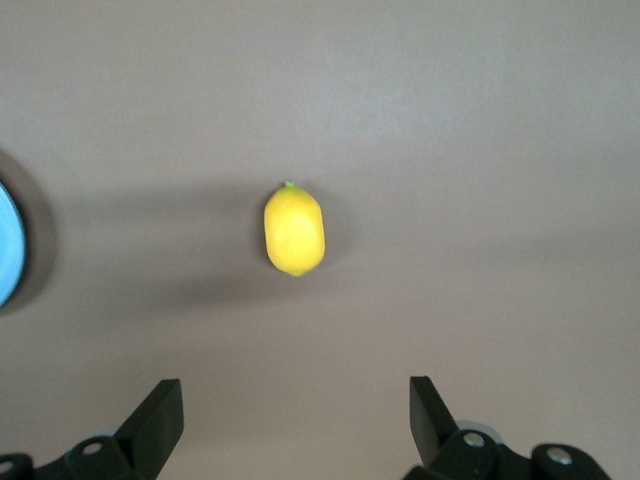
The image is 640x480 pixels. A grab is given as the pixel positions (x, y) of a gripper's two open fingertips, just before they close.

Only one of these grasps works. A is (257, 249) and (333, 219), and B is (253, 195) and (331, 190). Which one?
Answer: A

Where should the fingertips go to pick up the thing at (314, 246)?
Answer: [[255, 230], [333, 227]]

